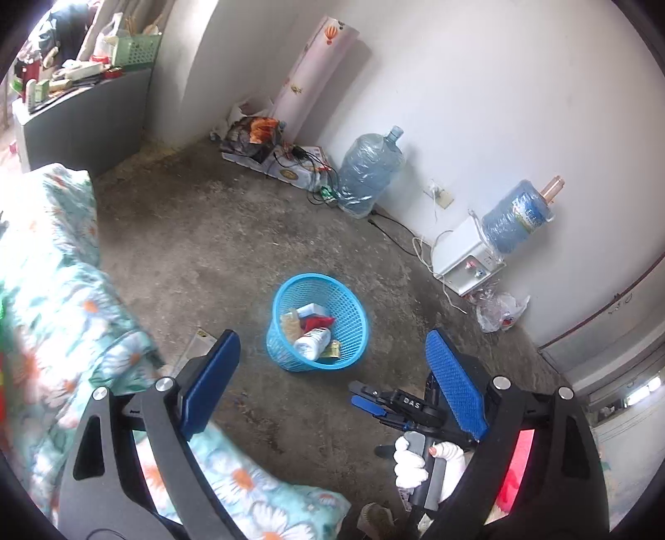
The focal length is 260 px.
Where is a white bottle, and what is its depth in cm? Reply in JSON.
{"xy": [310, 345], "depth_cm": 58.7}
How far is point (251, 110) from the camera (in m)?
1.167
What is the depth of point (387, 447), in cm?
68.3
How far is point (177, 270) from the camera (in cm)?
68.9
